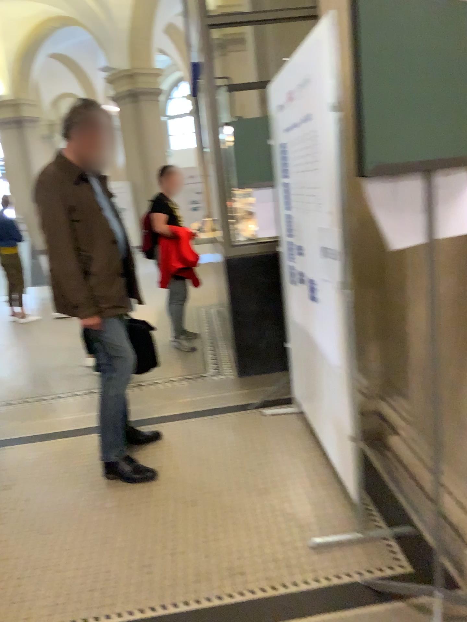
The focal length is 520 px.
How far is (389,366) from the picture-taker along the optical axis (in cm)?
269

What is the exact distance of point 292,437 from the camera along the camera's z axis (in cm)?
299

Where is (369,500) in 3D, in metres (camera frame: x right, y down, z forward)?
(0.61, 0.87, 2.34)

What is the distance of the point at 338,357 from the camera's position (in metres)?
2.13

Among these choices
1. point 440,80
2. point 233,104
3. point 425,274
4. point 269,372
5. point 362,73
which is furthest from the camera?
point 269,372

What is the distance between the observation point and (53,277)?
2559mm

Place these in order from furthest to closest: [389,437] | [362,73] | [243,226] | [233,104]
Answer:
1. [243,226]
2. [233,104]
3. [389,437]
4. [362,73]

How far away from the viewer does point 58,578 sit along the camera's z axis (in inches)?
80.5

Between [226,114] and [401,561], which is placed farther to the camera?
[226,114]

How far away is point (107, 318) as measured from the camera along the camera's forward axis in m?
2.71

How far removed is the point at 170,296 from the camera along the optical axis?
191 inches

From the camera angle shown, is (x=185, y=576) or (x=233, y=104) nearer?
(x=185, y=576)

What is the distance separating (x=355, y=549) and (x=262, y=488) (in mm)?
588

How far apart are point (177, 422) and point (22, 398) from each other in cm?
150

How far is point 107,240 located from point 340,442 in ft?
4.96

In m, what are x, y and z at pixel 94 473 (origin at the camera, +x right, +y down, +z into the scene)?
(-0.76, 0.90, 2.81)

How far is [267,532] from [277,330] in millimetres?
1907

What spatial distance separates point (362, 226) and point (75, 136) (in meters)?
1.52

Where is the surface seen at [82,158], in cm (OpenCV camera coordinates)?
(-76, -76, 259)

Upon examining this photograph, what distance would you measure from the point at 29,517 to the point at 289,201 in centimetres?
200

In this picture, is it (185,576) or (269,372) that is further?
(269,372)

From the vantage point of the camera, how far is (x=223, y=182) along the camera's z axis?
12.0 ft

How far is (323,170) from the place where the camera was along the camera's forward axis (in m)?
1.88
